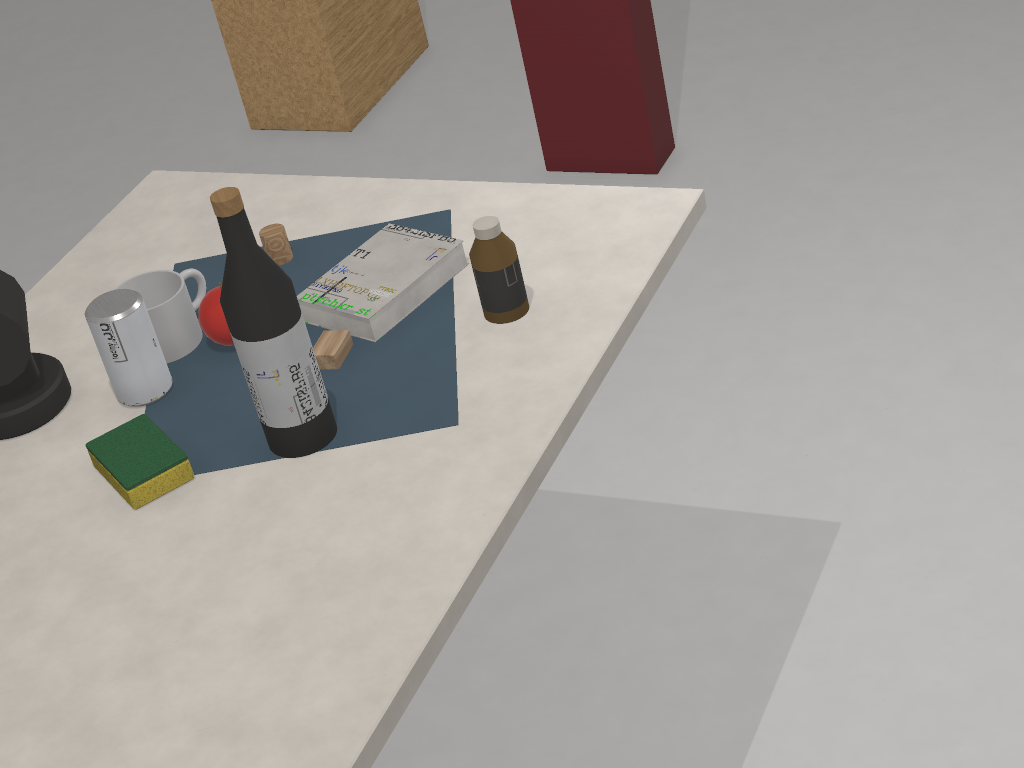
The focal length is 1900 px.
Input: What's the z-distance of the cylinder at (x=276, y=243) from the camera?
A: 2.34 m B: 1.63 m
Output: A: 2.34 m
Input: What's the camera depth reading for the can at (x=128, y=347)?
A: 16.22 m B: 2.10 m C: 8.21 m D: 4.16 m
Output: B: 2.10 m
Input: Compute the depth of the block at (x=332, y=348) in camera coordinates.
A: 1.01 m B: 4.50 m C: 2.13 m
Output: C: 2.13 m
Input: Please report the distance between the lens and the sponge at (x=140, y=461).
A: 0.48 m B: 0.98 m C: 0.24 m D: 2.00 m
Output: D: 2.00 m
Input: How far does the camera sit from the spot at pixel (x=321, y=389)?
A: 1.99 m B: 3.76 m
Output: A: 1.99 m
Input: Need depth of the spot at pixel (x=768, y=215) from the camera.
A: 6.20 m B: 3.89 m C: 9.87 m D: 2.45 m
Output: B: 3.89 m
